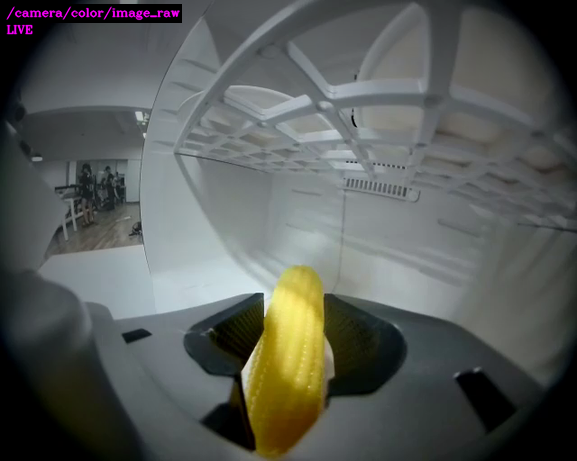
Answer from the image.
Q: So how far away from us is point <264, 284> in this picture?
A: 18.0 cm
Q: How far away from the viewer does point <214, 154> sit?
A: 14.0 cm
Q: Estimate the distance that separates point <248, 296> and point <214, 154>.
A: 16.0 cm
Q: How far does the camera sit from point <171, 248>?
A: 14.5 cm
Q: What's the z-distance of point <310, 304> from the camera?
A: 10.8 cm
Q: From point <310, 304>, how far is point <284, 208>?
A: 16.0 cm
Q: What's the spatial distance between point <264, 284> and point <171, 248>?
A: 13.6 cm
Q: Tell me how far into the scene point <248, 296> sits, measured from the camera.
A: 10.1 cm
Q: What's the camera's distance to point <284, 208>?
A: 23.0 cm
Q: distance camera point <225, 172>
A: 17.4 cm
